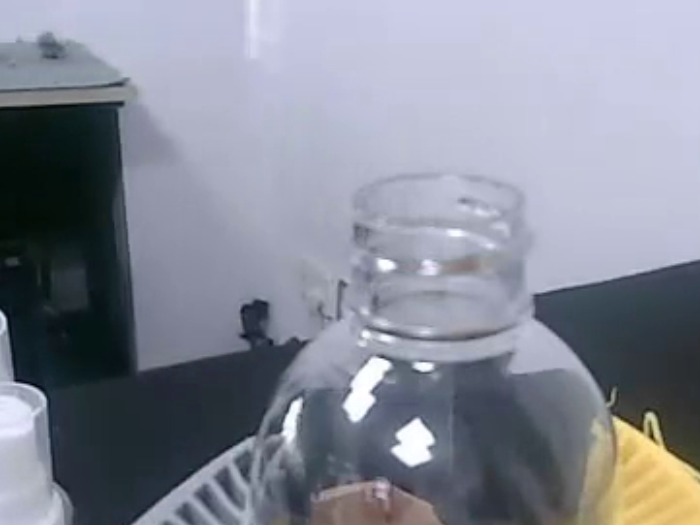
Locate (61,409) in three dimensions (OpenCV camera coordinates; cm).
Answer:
(-14.4, 7.4, 45.6)

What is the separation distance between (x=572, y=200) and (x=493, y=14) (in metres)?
0.272

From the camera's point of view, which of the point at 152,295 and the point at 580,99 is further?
the point at 152,295

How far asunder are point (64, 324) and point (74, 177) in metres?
0.281

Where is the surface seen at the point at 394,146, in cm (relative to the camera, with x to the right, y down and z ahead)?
(7.0, -18.3, 138.6)

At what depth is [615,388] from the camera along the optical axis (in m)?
0.492

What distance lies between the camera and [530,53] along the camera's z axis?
1101mm

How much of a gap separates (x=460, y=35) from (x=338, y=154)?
15.43 inches

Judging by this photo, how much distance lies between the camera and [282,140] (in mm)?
1701

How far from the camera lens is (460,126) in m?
1.237

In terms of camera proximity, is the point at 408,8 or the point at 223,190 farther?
the point at 223,190

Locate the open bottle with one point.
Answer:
(435,264)

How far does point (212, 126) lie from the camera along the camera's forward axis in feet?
5.792

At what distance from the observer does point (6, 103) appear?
4.901 ft

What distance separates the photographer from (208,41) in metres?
1.722

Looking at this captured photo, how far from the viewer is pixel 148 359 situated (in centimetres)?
189.6

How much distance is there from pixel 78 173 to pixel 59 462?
127.2 cm
